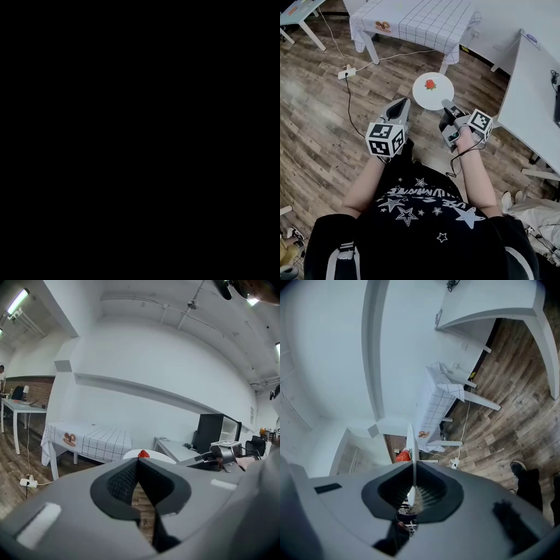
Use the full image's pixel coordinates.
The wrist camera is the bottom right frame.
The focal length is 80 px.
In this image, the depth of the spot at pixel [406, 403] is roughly 54.4 in.
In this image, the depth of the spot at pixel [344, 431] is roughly 51.6 in.
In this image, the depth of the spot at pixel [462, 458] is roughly 43.0 in.
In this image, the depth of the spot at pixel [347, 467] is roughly 95.3 in.
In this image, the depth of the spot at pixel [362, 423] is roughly 56.2 in.
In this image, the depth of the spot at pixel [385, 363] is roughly 34.0 in.
